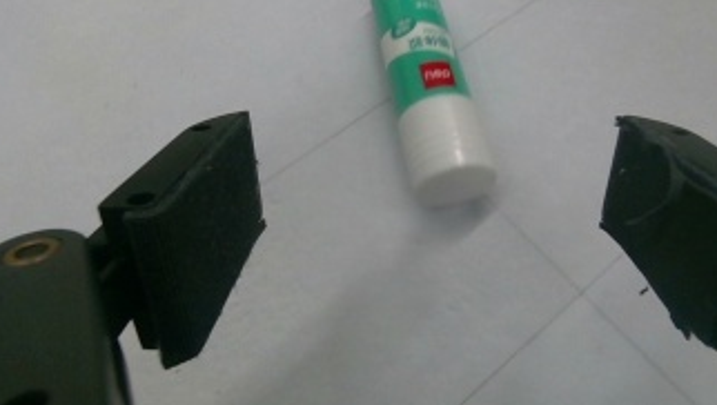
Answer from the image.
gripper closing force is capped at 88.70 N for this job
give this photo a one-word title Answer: reach
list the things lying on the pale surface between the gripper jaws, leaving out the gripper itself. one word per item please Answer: tube
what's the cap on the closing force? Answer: 88.70 N
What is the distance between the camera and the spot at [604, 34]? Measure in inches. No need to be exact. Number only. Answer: 7
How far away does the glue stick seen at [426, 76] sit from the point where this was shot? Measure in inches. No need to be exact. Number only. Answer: 6
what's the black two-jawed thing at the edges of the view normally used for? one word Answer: gripping
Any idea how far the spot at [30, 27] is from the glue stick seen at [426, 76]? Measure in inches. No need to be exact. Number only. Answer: 7
